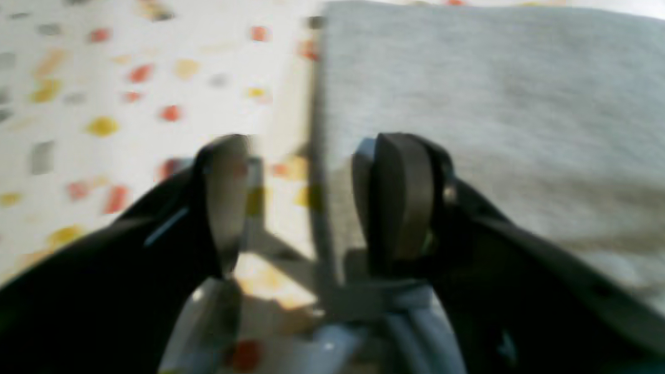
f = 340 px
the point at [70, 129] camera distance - 14.4 cm
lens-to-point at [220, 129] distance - 14.2 cm
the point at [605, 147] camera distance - 13.1 cm
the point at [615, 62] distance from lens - 14.0 cm
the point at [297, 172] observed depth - 13.9 cm
